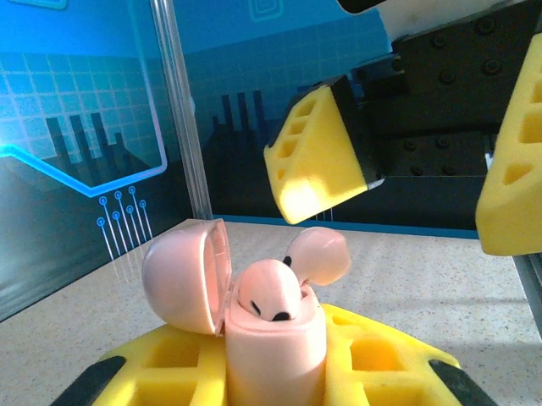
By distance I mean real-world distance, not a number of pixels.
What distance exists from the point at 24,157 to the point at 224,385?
633mm

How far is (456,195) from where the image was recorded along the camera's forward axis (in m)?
0.622

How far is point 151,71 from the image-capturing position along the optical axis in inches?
29.94

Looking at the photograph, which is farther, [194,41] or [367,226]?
[194,41]

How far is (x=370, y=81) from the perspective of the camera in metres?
0.169

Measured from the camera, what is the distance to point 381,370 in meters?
0.066

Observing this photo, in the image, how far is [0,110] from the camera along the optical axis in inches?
19.99

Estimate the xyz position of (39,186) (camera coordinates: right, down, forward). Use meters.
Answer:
(-0.396, -0.027, 0.558)

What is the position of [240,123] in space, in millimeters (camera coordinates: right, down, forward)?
(-71, -187, 784)

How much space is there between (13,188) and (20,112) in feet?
0.410

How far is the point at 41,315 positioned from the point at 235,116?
544 millimetres

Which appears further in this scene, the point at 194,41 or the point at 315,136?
the point at 194,41

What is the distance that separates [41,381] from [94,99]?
49.4 centimetres

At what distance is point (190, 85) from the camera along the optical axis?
0.811 metres

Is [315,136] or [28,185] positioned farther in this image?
[28,185]

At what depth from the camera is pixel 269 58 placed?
70.2 cm

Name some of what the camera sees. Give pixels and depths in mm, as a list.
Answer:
- pink charging case (275, 338): 56 mm

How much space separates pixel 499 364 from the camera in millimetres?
324
